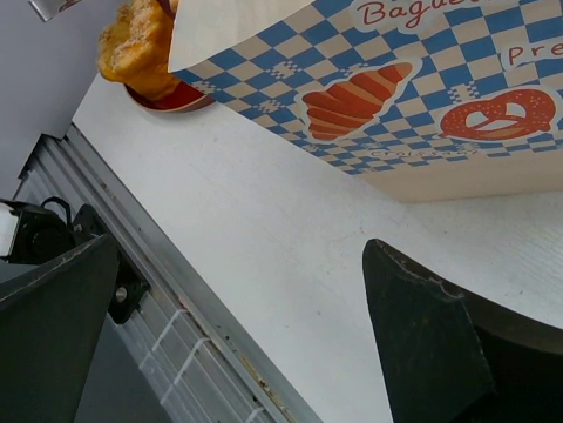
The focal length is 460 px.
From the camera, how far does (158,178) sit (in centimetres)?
60.8

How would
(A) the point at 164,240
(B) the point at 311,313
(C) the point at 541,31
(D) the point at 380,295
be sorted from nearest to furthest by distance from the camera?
(D) the point at 380,295 → (C) the point at 541,31 → (B) the point at 311,313 → (A) the point at 164,240

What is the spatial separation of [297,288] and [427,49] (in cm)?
31.1

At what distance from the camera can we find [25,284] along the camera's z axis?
9.7 cm

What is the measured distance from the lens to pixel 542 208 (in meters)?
0.35

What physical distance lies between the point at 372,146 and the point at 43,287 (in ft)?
0.69

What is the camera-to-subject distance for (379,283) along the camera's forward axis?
0.436 feet

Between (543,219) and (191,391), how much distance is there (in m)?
0.38

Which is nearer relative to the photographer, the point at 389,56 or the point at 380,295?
the point at 380,295

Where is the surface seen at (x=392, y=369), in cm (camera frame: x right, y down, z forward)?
(2.8, 4.1, 12.1)

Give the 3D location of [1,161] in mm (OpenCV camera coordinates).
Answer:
(-486, -86, 766)

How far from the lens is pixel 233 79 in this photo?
0.629ft

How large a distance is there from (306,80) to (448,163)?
5.60 inches

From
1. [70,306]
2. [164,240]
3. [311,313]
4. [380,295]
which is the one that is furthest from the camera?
[164,240]

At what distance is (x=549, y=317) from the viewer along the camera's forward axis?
335 millimetres

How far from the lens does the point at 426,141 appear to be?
0.26 m

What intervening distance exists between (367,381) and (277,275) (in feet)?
0.43

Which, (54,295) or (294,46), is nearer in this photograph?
(54,295)

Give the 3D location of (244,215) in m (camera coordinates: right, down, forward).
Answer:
(-0.042, 0.004, 0.511)

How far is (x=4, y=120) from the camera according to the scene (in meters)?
0.73

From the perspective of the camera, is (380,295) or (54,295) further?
(380,295)

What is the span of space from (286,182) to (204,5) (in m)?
0.30

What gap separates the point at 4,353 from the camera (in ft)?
0.27
